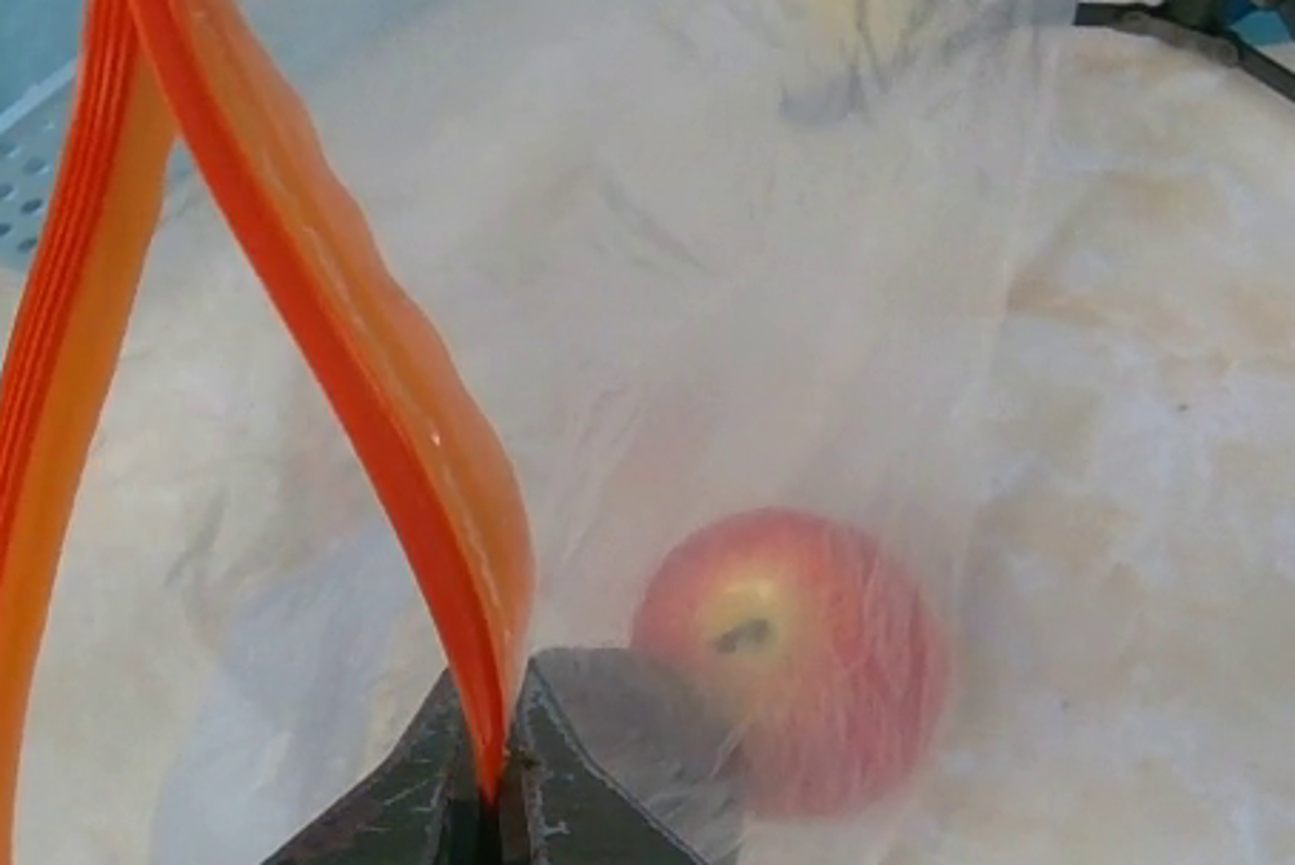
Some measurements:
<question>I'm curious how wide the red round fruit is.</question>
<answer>0.093 meters</answer>
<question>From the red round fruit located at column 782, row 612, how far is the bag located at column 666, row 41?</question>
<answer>0.194 meters</answer>
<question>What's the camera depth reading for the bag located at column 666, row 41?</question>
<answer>0.411 meters</answer>
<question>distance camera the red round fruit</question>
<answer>0.371 meters</answer>
